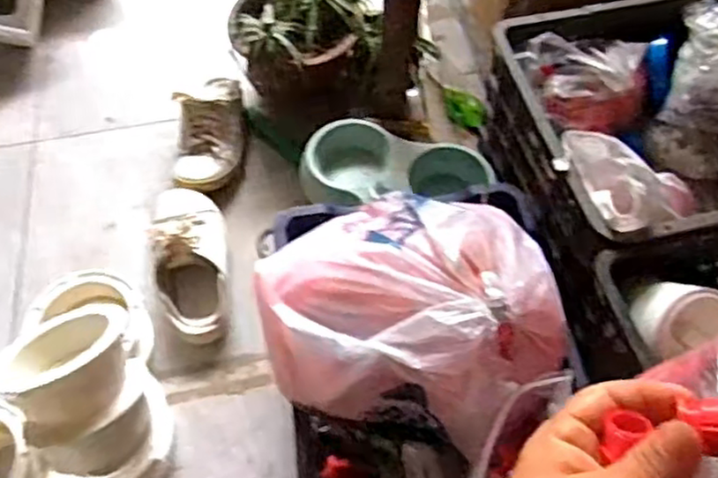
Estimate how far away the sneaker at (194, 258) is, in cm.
97.6
